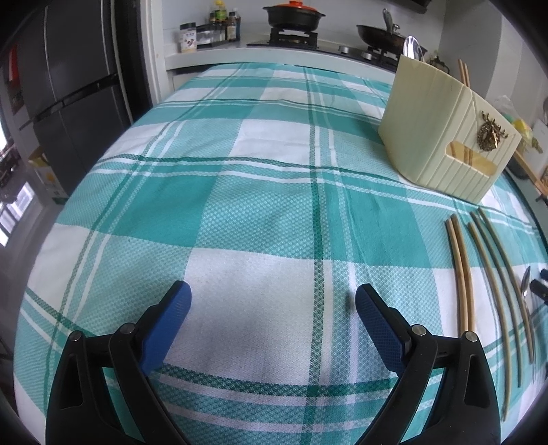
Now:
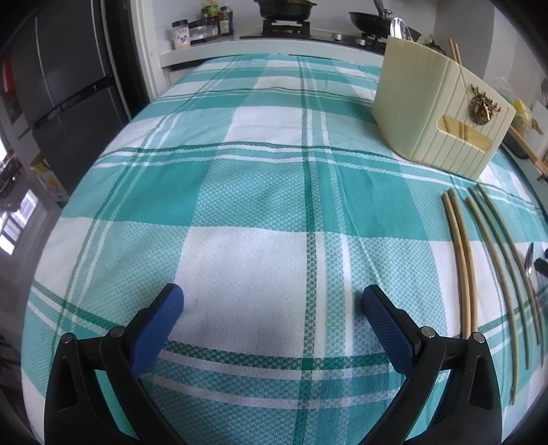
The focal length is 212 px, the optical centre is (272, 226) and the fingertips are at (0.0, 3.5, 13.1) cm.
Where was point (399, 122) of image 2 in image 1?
[408, 145]
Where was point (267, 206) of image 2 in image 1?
[274, 231]
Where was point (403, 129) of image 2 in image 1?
[411, 152]
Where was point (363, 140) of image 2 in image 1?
[371, 161]
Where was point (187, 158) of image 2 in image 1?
[191, 171]
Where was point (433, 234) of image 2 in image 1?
[436, 261]
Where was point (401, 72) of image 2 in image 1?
[413, 94]
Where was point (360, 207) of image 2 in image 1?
[367, 233]
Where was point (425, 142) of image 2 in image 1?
[432, 167]
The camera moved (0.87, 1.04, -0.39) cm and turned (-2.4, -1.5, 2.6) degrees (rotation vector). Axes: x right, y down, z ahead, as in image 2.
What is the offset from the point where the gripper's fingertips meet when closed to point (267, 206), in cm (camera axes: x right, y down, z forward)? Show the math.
Same point in image 1: (274, 231)
Lens distortion: small
Without the rotation = (274, 231) rotated by (2.4, 1.5, -2.6) degrees = (280, 222)
Shift in y = 222 - 206 = 16 px
Pixels from centre = 222 - 226 = -4 px
Depth = (focal length * move down - pixels from centre * move ahead) / shift = (212 * 1.04 - (-4) * (-0.39)) / 16 = (220.48 - 1.56) / 16 = 218.92 / 16 = 13.7 cm
Right of the camera = (x - centre x) * depth / focal length = (267 - 272) * 13.7 / 212 = -0.3 cm
Down from the camera = (y - centre y) * depth / focal length = (206 - 226) * 13.7 / 212 = -1.3 cm
Offset = (right, down, depth) - fingertips = (-0.3, -1.3, 13.7) - (0.0, 3.5, 13.1) = (-0.3, -4.8, 0.6) cm
Between the fingers? no
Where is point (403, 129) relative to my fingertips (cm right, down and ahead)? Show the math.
Same point in image 1: (411, 152)
Lens distortion: significant, but it mostly cancels in the depth
Without the rotation = (411, 152) rotated by (2.4, 1.5, -2.6) degrees = (418, 134)
Shift in x = 418 - 403 = 15 px
Pixels from centre = 418 - 272 = 146 px
Depth = (focal length * move right - pixels from centre * move ahead) / shift = (212 * 0.87 - 146 * (-0.39)) / 15 = (184.44 - (-56.94)) / 15 = 241.38 / 15 = 16.1 cm
Right of the camera ~ 12.8 cm
Down from the camera ~ -9.5 cm
Offset = (right, down, depth) - fingertips = (12.8, -9.5, 16.1) - (0.0, 3.5, 13.1) = (12.8, -13.0, 3.0) cm
Between the fingers? no
